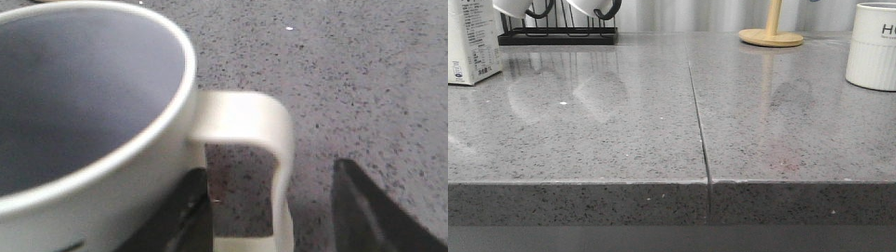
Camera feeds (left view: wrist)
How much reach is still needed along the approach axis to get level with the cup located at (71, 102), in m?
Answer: 0.044m ahead.
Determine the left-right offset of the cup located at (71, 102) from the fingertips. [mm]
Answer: Looks like 68mm left.
